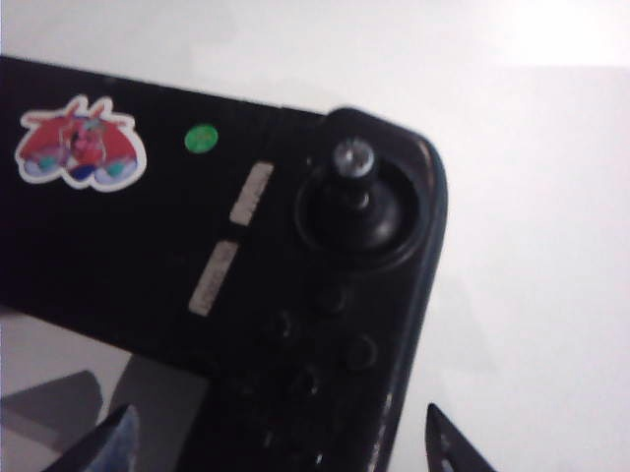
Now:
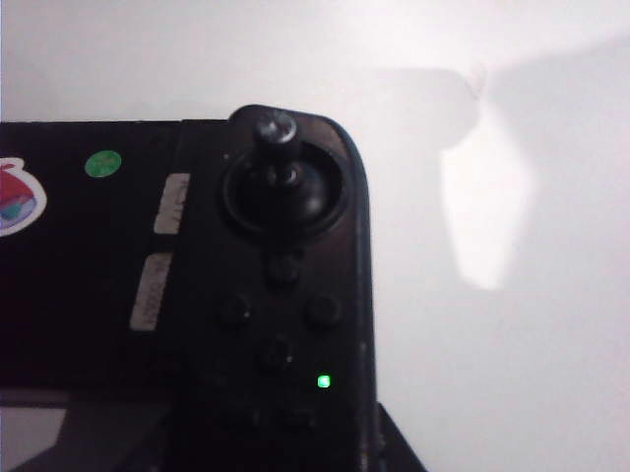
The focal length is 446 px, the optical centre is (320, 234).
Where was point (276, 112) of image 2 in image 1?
moved
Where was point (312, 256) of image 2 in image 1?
moved
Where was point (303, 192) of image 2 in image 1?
moved
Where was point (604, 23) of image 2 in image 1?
out of view
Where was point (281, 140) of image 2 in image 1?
moved
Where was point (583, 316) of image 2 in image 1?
out of view
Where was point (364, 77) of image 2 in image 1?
out of view
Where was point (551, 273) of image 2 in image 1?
out of view
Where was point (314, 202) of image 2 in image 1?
moved
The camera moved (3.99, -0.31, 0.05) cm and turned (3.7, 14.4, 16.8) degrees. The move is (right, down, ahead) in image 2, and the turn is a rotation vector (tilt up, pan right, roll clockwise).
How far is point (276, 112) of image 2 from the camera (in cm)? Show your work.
Same point in image 1: it moved, so can't triangulate
Depth by eye ~ 8.9 cm
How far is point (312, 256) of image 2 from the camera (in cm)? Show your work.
Same point in image 1: it moved, so can't triangulate
Depth by eye ~ 9.4 cm
